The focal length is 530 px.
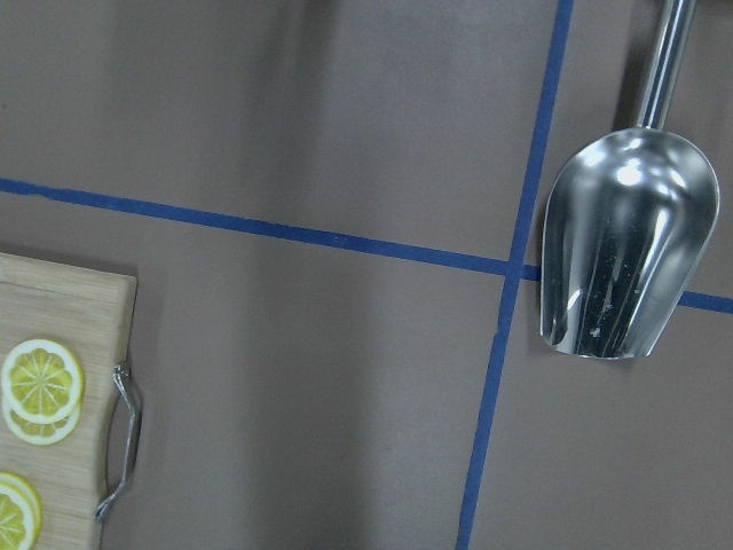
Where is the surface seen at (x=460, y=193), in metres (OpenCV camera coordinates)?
(0.063, -0.054, 0.358)

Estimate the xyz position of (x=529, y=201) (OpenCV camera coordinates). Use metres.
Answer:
(0.108, -0.048, 0.355)

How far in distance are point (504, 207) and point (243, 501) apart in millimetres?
277

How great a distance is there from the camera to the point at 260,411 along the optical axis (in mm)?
376

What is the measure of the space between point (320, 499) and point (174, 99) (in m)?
0.30

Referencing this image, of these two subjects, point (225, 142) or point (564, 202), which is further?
point (225, 142)

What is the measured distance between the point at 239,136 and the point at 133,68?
0.295 ft

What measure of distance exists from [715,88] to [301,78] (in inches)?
10.69

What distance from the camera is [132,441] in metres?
0.38

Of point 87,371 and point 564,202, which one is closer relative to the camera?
point 564,202

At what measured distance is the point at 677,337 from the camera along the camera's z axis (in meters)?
0.35

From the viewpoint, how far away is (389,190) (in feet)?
1.19

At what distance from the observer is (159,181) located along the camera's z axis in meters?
0.37

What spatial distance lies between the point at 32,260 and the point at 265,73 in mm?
206

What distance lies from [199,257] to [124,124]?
10.7 cm

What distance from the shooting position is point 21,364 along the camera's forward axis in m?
0.36

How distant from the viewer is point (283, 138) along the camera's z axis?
0.36m

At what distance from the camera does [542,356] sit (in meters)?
0.36

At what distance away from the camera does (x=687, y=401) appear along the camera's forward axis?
35.4cm

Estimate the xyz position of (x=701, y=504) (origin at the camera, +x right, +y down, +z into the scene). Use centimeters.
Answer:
(22.6, 15.7, 35.6)
